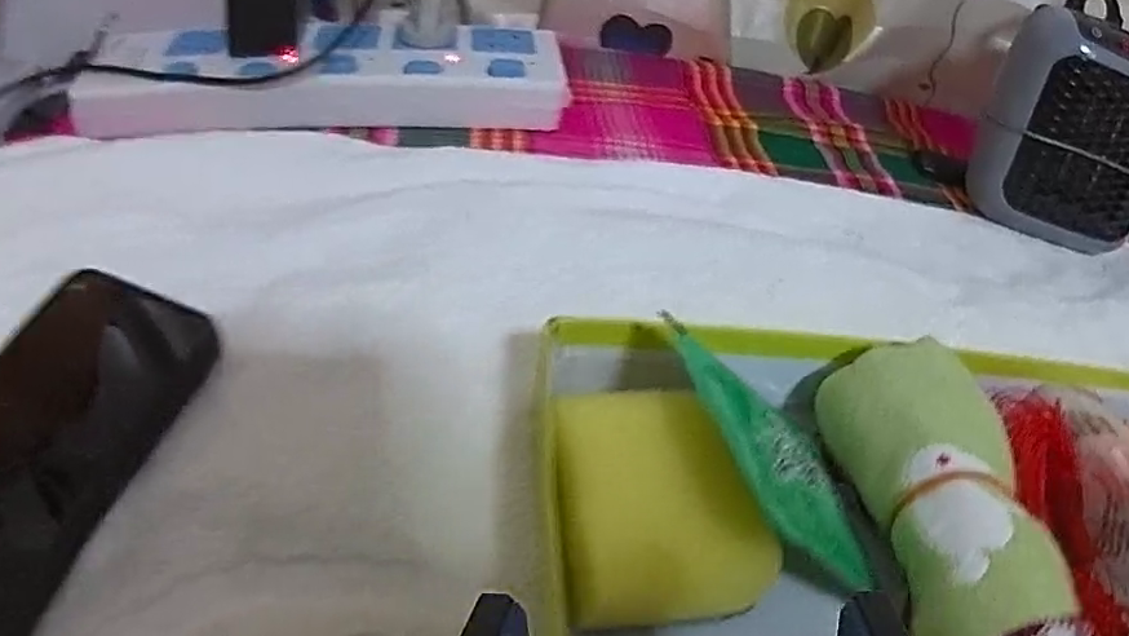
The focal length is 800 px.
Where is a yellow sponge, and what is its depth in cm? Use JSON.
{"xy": [663, 529], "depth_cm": 18.4}
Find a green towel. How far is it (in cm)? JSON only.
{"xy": [907, 418], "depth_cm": 21.2}
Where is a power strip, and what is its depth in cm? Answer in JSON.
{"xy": [497, 79], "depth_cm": 34.7}
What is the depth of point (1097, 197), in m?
0.39
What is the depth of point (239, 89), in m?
0.30
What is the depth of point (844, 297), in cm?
31.5
